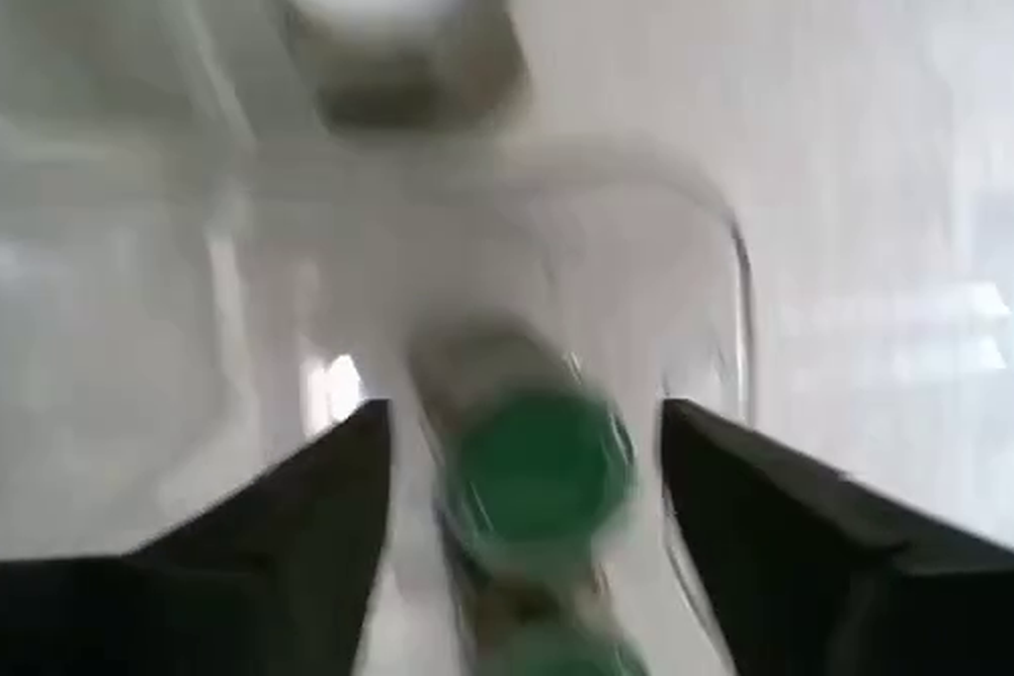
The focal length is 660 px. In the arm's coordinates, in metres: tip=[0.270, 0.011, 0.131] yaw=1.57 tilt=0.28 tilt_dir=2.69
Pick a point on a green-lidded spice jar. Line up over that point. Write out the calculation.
Green-lidded spice jar: pixel (533, 462)
Going straight down, the gripper lands at: (450, 325)
Gap right in the picture ≈ 0.007 m
Gap up in the picture ≈ -0.016 m
Picture right, in the arm's axes = (cos(yaw), sin(yaw)) = (cos(1.57), sin(1.57)) = (0.001, 1.000)
Picture up, in the arm's axes = (-sin(yaw), cos(yaw)) = (-1.000, 0.001)
Move = gap right × picture right + gap up × picture up = 0.007 × (0.001, 1.000) + (-0.016) × (-1.000, 0.001) = (0.016, 0.007) m
Target = tip + move = (0.270, 0.011) + (0.016, 0.007) = (0.286, 0.018) m
Length of the move = √(0.016² + 0.007²) = 0.017 m
Lined up already (within 0.02 m)? 0.017 < 0.02, so yes
